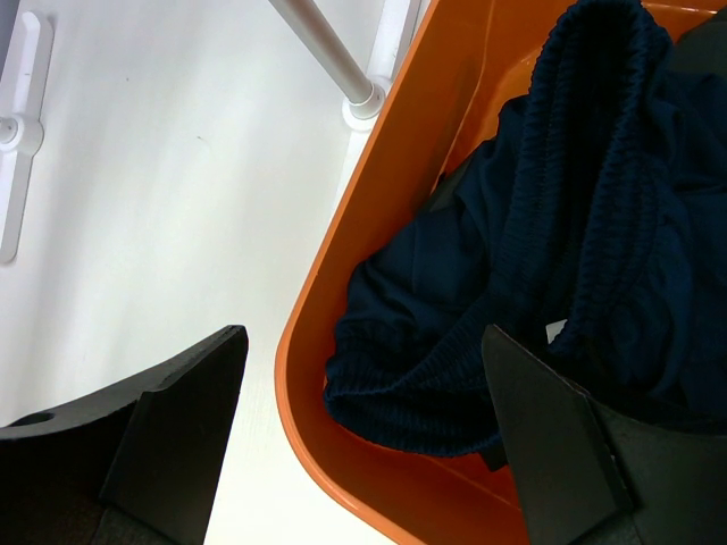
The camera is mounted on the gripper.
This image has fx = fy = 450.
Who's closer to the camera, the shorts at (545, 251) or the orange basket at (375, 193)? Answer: the shorts
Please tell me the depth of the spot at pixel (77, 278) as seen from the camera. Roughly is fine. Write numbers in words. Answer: twenty-two inches
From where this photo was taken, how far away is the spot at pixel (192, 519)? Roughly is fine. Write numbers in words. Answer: four inches
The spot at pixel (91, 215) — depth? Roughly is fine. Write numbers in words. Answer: twenty-two inches
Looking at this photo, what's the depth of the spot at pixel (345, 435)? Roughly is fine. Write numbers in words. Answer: eleven inches
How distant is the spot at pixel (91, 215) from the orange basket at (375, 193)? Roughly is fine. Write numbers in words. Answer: eighteen inches
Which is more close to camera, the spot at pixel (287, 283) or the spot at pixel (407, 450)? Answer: the spot at pixel (407, 450)
